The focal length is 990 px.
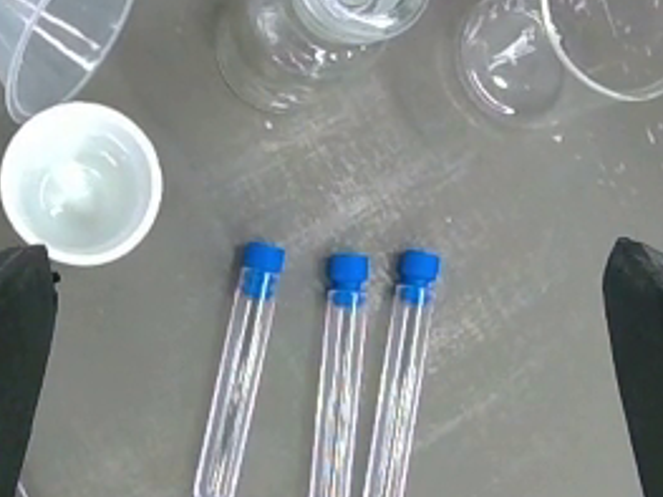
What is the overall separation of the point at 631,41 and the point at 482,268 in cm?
10.5

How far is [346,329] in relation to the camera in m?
0.338

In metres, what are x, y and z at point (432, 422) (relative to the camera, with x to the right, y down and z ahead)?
(0.034, 0.059, 0.346)

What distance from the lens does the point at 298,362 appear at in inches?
13.09

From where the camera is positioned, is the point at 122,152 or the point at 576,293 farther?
the point at 576,293

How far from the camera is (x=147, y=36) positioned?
322 mm

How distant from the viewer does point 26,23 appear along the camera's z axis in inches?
10.03

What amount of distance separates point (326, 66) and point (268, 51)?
18 mm

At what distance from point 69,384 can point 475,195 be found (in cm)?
15.4

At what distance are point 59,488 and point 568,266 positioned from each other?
0.192 m

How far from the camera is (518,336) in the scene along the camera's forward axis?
35.9cm

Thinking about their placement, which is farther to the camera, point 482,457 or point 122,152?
point 482,457

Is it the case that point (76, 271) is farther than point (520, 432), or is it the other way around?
point (520, 432)

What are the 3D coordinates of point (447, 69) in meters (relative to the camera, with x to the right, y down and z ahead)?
(0.042, -0.066, 0.357)

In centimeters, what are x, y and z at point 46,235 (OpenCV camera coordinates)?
(-8.0, -0.4, 27.5)

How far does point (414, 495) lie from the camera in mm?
342

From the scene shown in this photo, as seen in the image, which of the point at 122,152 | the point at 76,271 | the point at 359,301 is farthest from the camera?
the point at 359,301

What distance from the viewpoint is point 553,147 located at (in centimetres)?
36.8

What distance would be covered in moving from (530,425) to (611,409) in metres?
0.034

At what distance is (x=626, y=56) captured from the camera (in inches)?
14.53

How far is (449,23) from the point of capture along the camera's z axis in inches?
14.10

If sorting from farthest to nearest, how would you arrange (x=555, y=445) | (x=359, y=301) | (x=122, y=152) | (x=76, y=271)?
1. (x=555, y=445)
2. (x=359, y=301)
3. (x=76, y=271)
4. (x=122, y=152)

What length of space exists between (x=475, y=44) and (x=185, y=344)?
148 millimetres
